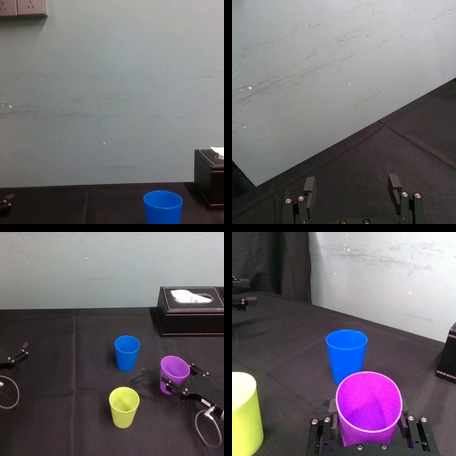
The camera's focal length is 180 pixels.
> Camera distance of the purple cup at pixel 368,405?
Estimated at 7.4 inches.
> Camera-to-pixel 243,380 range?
It's roughly 8.2 inches from the lens.
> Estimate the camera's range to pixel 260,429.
Approximately 8.4 inches.
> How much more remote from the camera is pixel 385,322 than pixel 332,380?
Roughly 20.0 inches.
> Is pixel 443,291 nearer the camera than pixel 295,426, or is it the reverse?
The nearer one is pixel 295,426.
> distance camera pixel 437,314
25.9 inches or so.
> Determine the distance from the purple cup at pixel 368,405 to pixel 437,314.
Somewhere around 23.4 inches.
